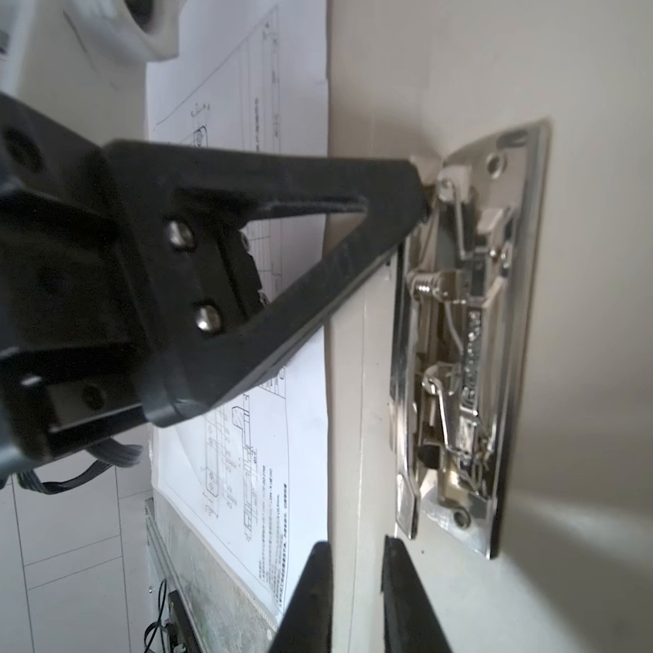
Should the operator aim the camera further right or left to frame the silver metal clip located at (x=468, y=254) in the middle? right
The silver metal clip located at (x=468, y=254) would end up on which side, right or left, if the picture were turned through 360°? right
